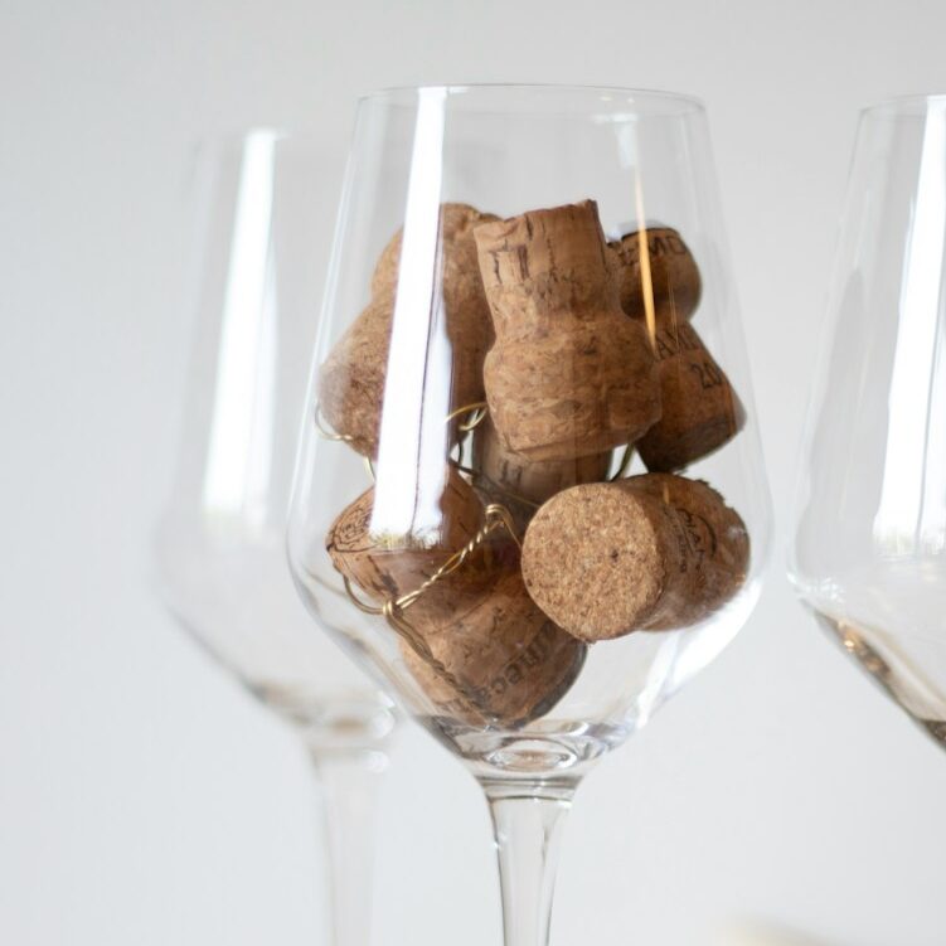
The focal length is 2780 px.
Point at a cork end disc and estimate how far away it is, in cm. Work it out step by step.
Pixel: (596, 561)
Opposite edges: (588, 485), (601, 640)
Apparent size = √((601 − 588)² + (640 − 485)²) = 156 px
Real size ≈ 2.8 cm
Distance from the camera = focal length × real size ÷ apparent size = 2780 × 2.8 ÷ 156 = 49.9 cm
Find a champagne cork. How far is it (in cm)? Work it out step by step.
Pixel: (562, 339)
Opposite edges: (530, 212), (590, 452)
Apparent size = √((590 − 530)² + (452 − 212)²) = 247 px
Real size ≈ 4.6 cm
Distance from the camera = focal length × real size ÷ apparent size = 2780 × 4.6 ÷ 247 = 51.8 cm
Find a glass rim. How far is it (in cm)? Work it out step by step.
Pixel: (547, 88)
Opposite edges: (359, 97), (702, 102)
Apparent size = √((702 − 359)² + (102 − 97)²) = 343 px
Real size ≈ 6.6 cm
Distance from the camera = focal length × real size ÷ apparent size = 2780 × 6.6 ÷ 343 = 53.5 cm
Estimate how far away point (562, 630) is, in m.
0.52
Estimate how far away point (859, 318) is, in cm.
52.1
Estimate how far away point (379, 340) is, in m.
0.53
